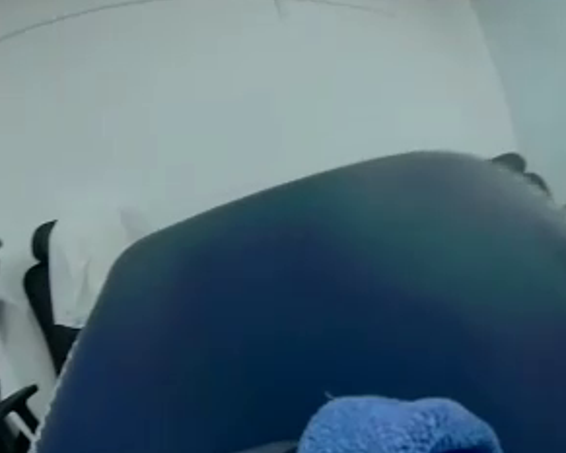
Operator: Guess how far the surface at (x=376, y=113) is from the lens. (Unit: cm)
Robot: Its depth is about 160.2 cm.
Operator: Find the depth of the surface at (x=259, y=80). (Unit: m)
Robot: The camera is 1.442 m from the surface at (x=259, y=80).
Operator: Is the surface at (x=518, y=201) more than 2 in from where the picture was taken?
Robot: yes
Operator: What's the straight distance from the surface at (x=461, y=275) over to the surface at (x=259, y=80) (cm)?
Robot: The distance is about 153.7 cm.
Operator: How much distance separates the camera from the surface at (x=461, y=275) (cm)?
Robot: Looks like 10.6 cm.
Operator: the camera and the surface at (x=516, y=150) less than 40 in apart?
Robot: no
